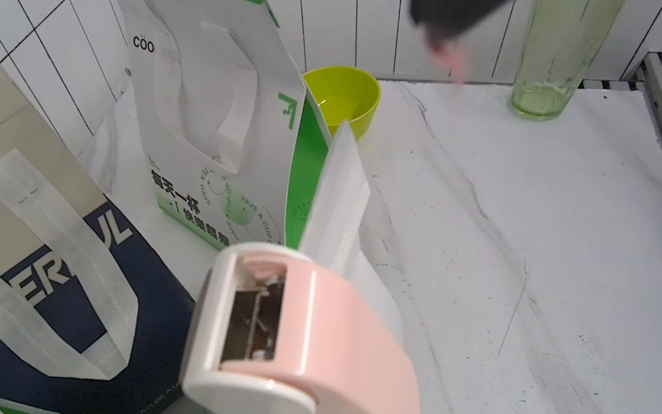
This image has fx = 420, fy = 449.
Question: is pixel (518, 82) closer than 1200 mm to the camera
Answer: yes

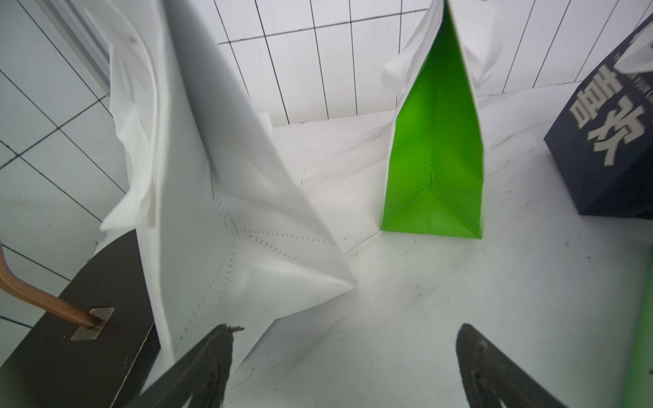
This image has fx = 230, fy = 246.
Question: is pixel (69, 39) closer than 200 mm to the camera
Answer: no

